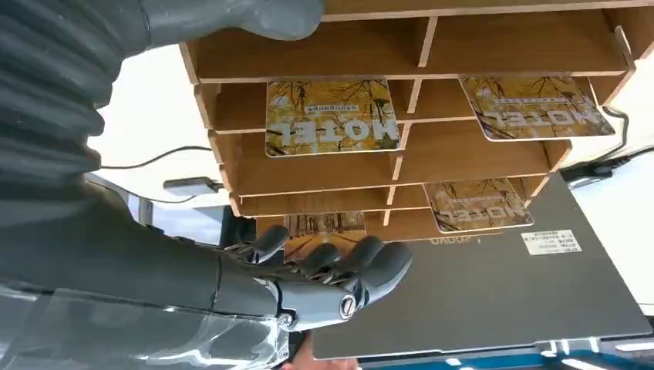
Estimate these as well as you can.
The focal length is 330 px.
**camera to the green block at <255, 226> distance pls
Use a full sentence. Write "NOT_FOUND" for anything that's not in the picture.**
NOT_FOUND

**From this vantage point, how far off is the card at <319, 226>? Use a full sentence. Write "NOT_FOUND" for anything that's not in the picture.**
Looking through the camera, the card at <319, 226> is about 225mm away.

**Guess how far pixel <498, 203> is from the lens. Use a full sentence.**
Pixel <498, 203> sits 195mm from the camera.

